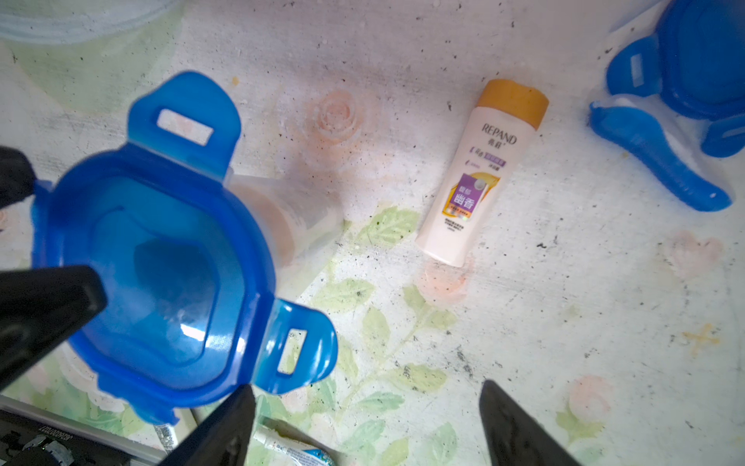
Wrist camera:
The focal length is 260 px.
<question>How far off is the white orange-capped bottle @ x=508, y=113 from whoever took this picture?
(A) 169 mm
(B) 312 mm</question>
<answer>A</answer>
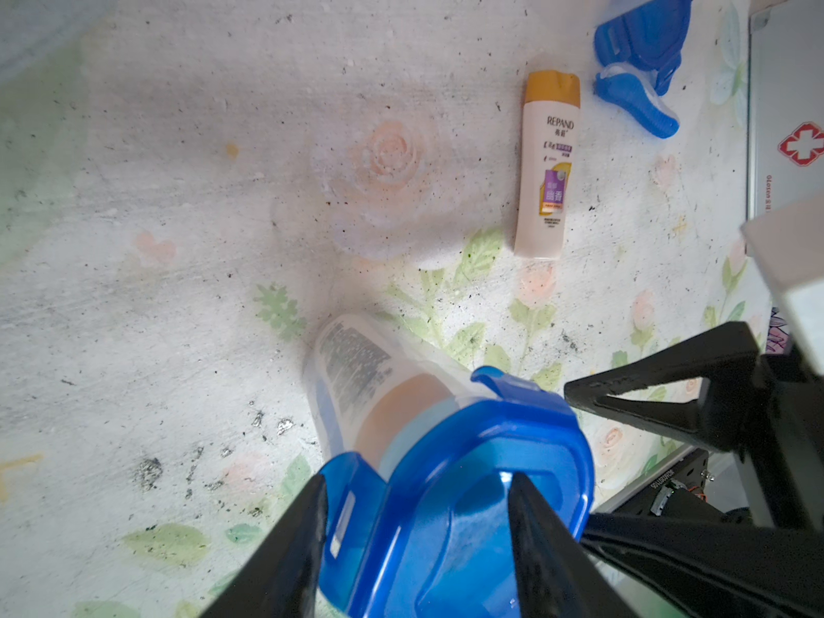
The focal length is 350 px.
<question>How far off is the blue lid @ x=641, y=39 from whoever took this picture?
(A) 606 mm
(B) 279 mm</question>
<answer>B</answer>
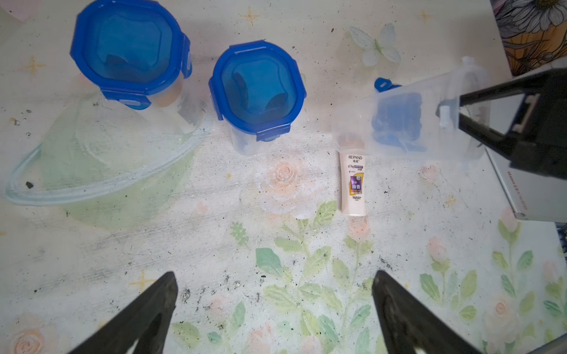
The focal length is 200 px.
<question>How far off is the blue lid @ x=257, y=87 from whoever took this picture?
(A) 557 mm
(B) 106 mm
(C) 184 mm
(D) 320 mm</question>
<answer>C</answer>
